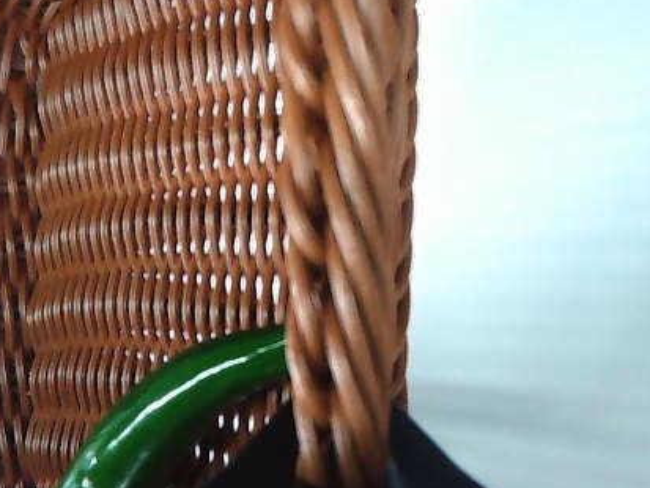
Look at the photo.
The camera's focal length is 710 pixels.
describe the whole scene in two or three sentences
A close-up of brown woven wicker fills the left and middle of the view, with a thick braided edge running down it. A glossy green curved object sits against the weave near the bottom, next to something black. The right side is a pale, blurry background.
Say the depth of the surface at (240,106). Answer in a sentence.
The camera is 21.3 centimeters from the surface at (240,106).
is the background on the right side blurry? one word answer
Yes
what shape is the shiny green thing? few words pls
Curved, rounded tube shape
